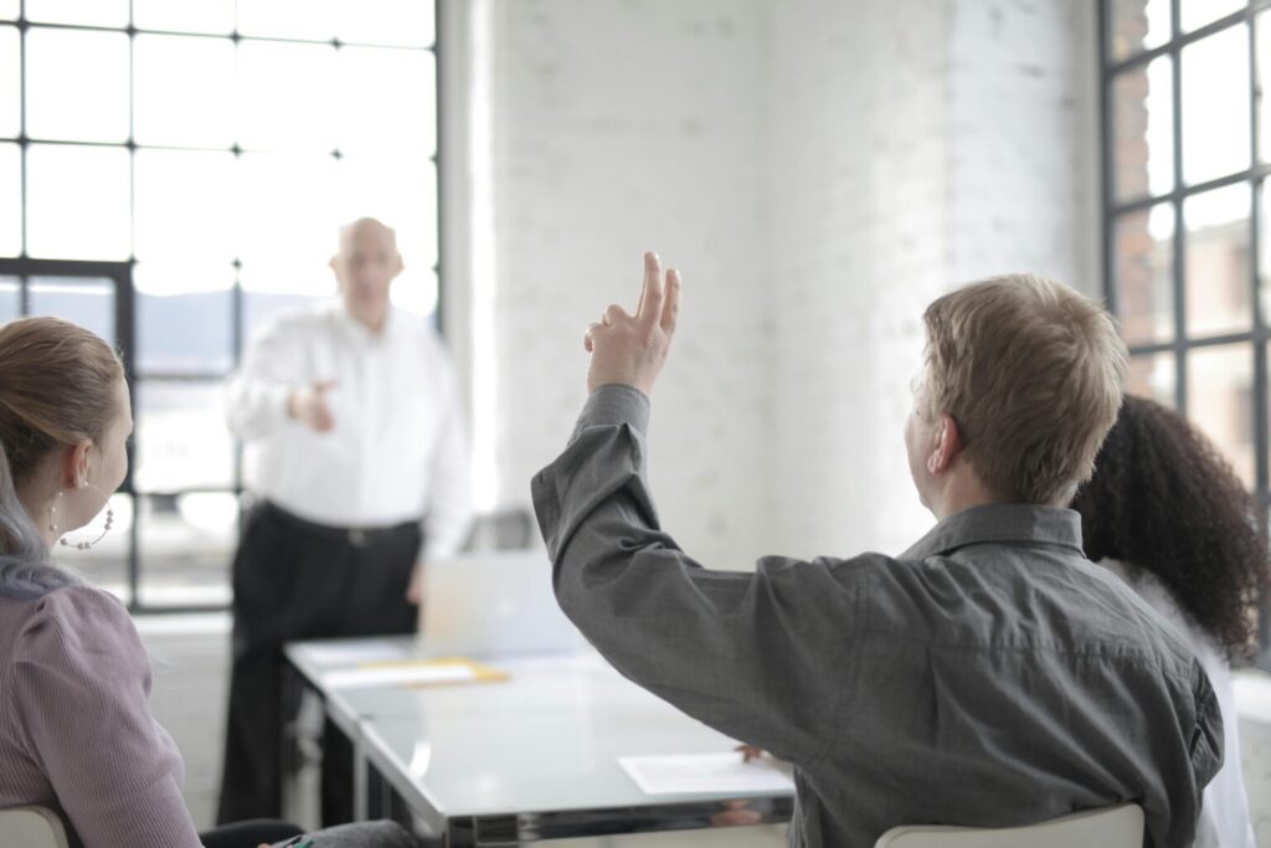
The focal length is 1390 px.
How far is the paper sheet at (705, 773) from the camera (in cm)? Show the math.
Endpoints: (627, 776), (790, 774)
Real span ~ 24.2 cm
Span in the image = sqrt((790 - 627)**2 + (776 - 774)**2) = 163 px
Depth = focal length * real span / span in the image = 1390 * 24.2 / 163 = 206.4 cm
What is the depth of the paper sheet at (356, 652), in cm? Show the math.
Endpoints: (288, 656), (410, 649)
Real span ~ 31.2 cm
Span in the image = sqrt((410 - 288)**2 + (656 - 649)**2) = 122 px
Depth = focal length * real span / span in the image = 1390 * 31.2 / 122 = 355.5 cm
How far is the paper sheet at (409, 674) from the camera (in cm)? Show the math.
Endpoints: (324, 678), (476, 672)
Real span ~ 34.5 cm
Span in the image = sqrt((476 - 324)**2 + (678 - 672)**2) = 152 px
Depth = focal length * real span / span in the image = 1390 * 34.5 / 152 = 315.5 cm
